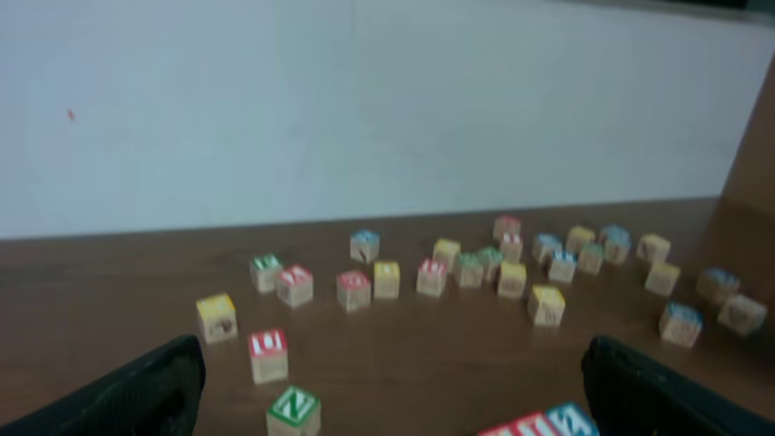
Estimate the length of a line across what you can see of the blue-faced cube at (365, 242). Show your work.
Real size ~ 4.3 cm
Edges: (365, 230), (365, 262)
Size in the image = 262 - 230 = 32 px
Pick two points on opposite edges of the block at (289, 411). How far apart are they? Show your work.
Real size ~ 3.7 cm
Edges: (268, 411), (320, 411)
Size in the image = 320 - 268 = 52 px
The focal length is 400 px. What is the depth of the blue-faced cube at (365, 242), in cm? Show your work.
Distance = focal length * real size / size in the image = 400 * 4.3 / 32 = 53.8 cm
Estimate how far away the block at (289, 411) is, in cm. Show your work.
Distance = focal length * real size / size in the image = 400 * 3.7 / 52 = 28.5 cm
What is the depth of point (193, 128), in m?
0.54
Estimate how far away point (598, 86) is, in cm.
69.8
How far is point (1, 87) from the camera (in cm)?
46.3
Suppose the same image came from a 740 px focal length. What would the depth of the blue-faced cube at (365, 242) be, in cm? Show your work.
Distance = focal length * real size / size in the image = 740 * 4.3 / 32 = 99.4 cm
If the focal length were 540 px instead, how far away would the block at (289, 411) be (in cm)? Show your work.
Distance = focal length * real size / size in the image = 540 * 3.7 / 52 = 38.4 cm
